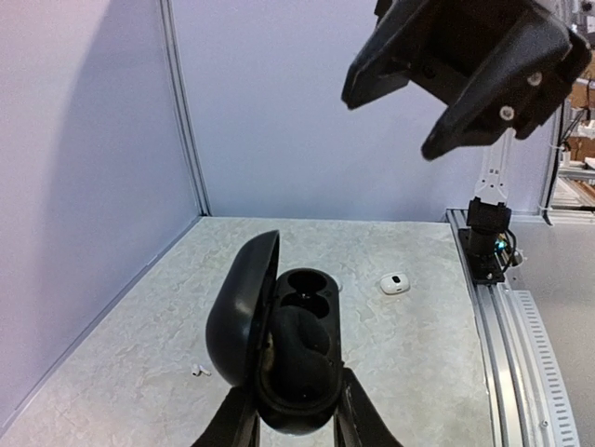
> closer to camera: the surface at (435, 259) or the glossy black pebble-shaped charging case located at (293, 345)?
The glossy black pebble-shaped charging case located at (293, 345).
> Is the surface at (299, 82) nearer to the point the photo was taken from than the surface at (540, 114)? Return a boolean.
False
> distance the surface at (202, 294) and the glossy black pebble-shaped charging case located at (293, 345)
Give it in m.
0.58 meters.
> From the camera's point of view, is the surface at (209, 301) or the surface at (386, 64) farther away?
The surface at (209, 301).
